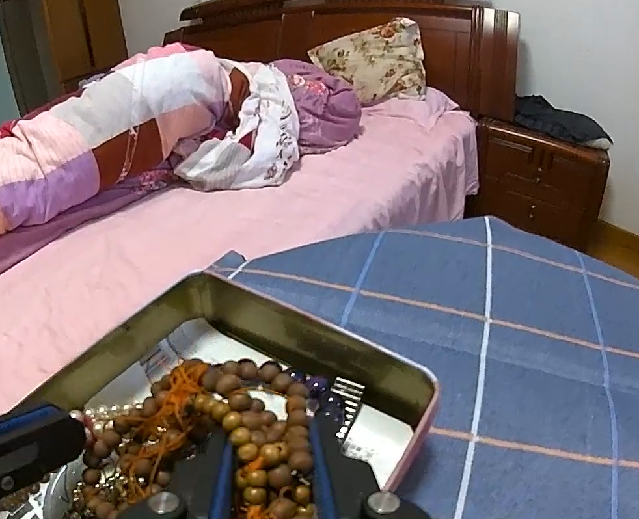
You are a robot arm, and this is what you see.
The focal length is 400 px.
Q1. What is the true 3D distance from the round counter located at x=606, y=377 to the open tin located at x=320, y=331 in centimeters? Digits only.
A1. 19

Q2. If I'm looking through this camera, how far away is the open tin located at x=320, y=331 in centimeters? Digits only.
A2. 19

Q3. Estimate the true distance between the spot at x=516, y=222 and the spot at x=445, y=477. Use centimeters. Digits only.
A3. 151

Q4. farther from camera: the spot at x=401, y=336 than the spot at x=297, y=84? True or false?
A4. False.

